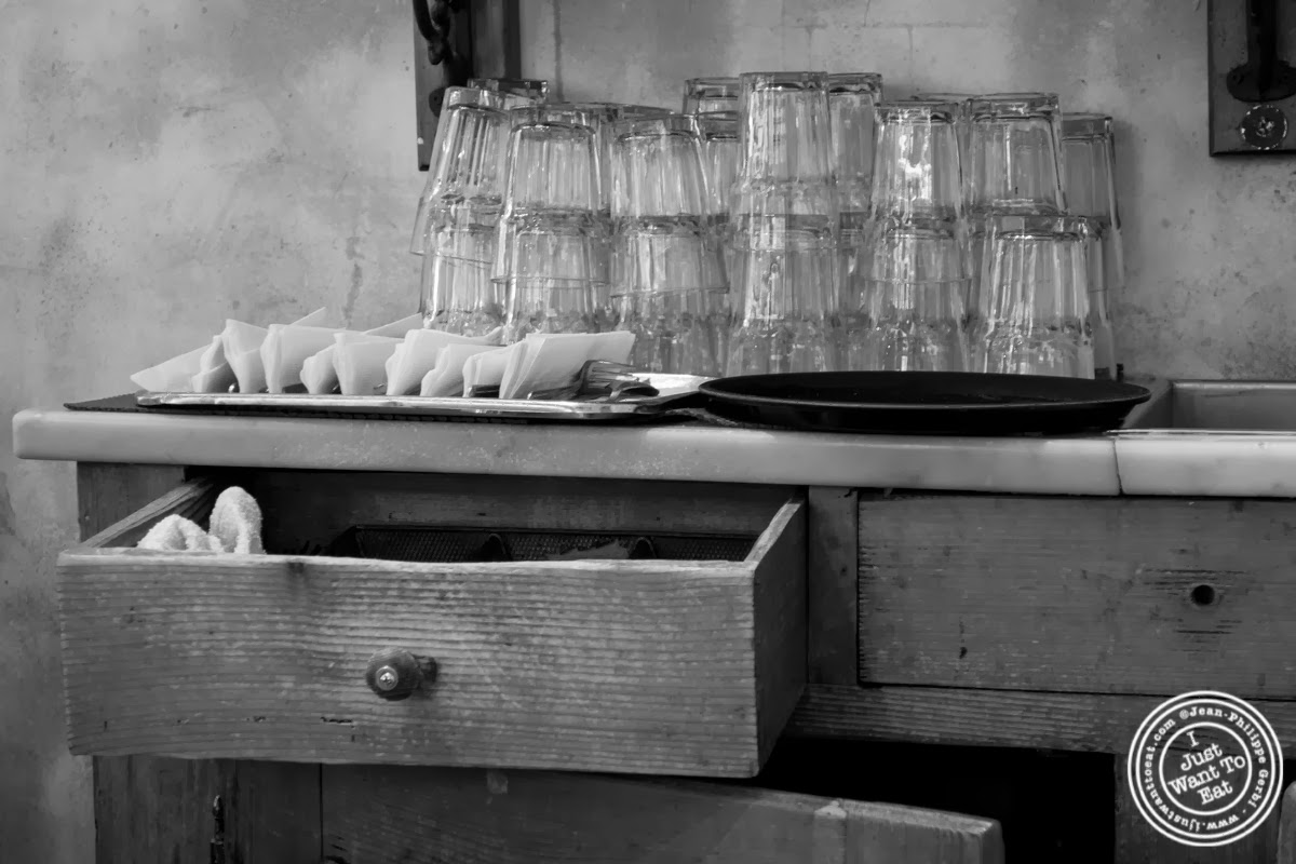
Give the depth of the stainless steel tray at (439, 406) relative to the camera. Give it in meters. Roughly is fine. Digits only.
1.8
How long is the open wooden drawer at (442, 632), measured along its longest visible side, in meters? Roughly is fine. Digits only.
0.5
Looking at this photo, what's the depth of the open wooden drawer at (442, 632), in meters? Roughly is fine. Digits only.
1.6
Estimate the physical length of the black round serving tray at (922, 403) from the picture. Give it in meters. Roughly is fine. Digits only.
0.3
